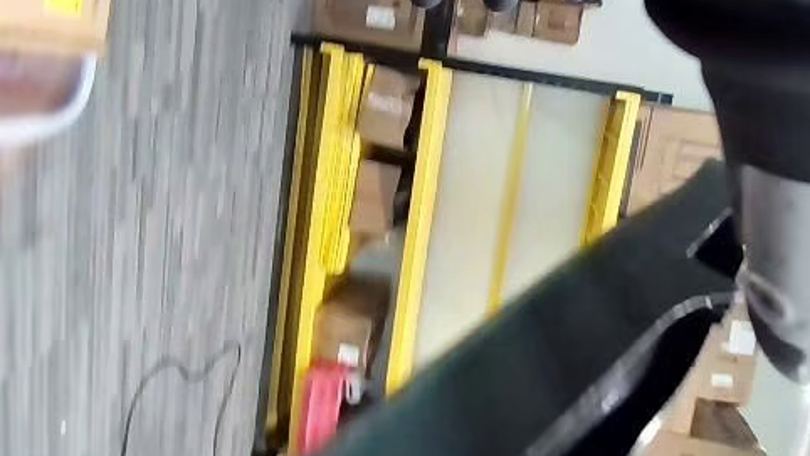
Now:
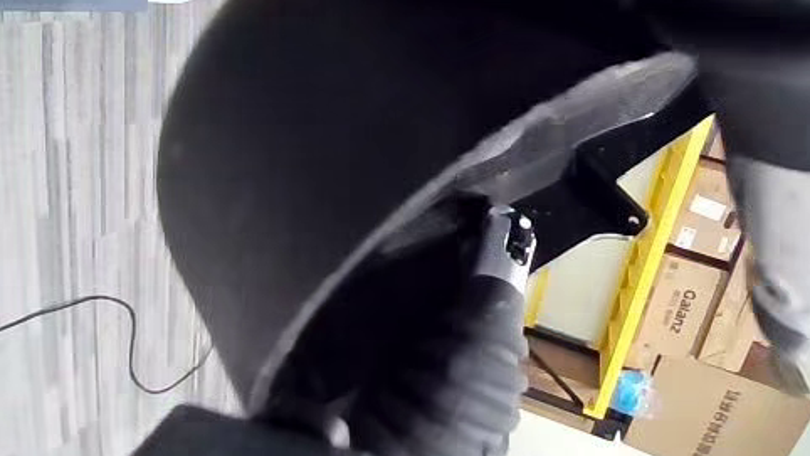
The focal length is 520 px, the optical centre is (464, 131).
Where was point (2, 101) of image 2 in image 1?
out of view
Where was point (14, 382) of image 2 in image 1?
out of view
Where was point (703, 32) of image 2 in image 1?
on the gripper
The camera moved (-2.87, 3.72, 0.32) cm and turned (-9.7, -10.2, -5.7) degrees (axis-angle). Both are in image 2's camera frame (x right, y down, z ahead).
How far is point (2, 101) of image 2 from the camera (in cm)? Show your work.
In image 1: out of view, so can't triangulate
Estimated depth ≈ 80.6 cm
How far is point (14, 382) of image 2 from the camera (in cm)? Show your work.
In image 1: out of view, so can't triangulate
Estimated depth ≈ 95.1 cm
